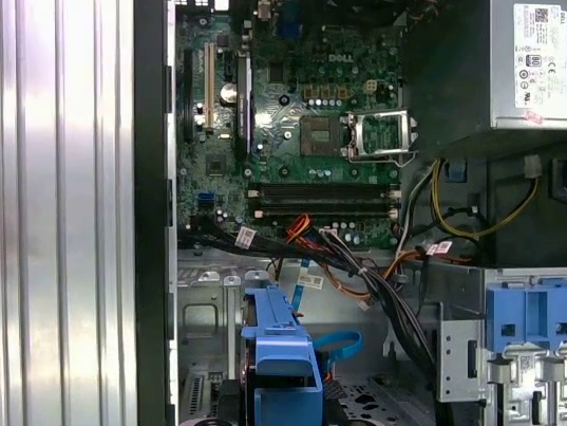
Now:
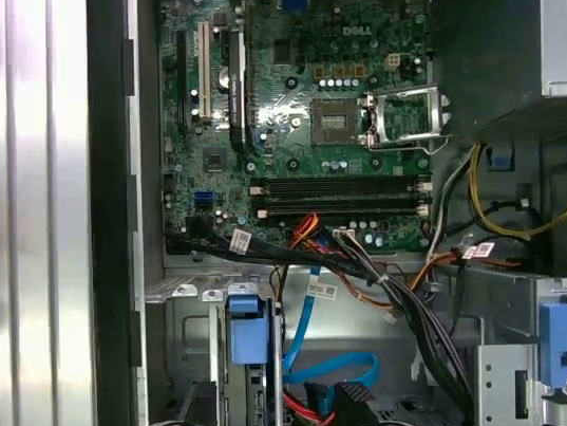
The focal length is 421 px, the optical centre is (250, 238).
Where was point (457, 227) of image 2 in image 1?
[421, 229]
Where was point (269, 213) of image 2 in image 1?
[265, 213]
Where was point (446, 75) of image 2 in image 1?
[414, 101]
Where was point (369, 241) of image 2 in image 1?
[348, 239]
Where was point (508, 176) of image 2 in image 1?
[461, 186]
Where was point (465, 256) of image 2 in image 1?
[428, 252]
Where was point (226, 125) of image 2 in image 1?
[226, 135]
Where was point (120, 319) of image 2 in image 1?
[158, 300]
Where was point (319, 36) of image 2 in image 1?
[308, 61]
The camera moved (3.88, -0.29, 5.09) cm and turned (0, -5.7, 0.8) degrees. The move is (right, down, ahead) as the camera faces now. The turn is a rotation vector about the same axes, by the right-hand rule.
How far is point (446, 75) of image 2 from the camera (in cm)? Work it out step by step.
In image 1: (414, 101)
Lens distortion: small
Corrected for the turn = (414, 101) rotated by (0, 5.7, -0.8) degrees = (462, 92)
Parallax in y = 92 − 75 = 17 px
Pixels from centre = 92 − 238 = -146 px
Depth = (focal length × move down − pixels from centre × move ahead) / parallax = (421 × (-0.29) − (-146) × 5.09) / 17 = (-122.09 − (-743.14)) / 17 = 621.05 / 17 = 36.5 cm
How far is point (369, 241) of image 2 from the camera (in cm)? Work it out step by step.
In image 1: (348, 239)
Lens distortion: small
Corrected for the turn = (348, 239) rotated by (0, 5.7, -0.8) degrees = (393, 237)
Parallax in x = 393 − 369 = 24 px
Pixels from centre = 393 − 250 = 143 px
Depth = (focal length × move right − pixels from centre × move ahead) / parallax = (421 × 3.88 − 143 × 5.09) / 24 = (1633.48 − 727.87) / 24 = 905.61 / 24 = 37.7 cm
